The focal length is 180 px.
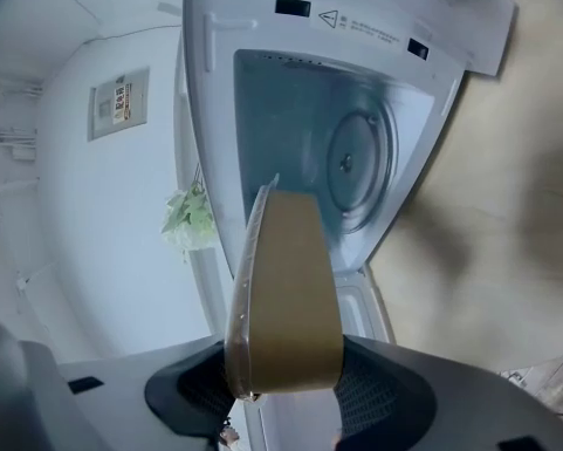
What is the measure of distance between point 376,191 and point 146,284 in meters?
1.661

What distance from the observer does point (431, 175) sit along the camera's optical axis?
0.595 feet

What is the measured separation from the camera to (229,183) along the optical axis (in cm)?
16.2

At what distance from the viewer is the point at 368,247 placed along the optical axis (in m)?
0.276

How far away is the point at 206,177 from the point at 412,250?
278 mm

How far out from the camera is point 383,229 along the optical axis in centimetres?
24.7

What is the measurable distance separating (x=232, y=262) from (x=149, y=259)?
52.96 inches

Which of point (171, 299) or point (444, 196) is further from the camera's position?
point (171, 299)

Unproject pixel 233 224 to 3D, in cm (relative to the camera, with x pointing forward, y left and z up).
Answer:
(19.7, 5.4, 0.2)

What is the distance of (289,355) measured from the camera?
6.4 centimetres

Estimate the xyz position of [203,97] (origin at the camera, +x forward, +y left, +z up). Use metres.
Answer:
(0.110, 0.056, 0.093)

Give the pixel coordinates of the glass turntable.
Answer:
[361,162]

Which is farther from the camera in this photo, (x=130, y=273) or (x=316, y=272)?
(x=130, y=273)

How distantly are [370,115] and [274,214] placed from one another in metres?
0.231

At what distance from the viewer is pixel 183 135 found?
1.142m

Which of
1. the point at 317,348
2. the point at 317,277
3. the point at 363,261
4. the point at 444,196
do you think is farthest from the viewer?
the point at 363,261

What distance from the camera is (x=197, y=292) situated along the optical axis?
128.6cm

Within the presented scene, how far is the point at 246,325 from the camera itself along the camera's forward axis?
71mm
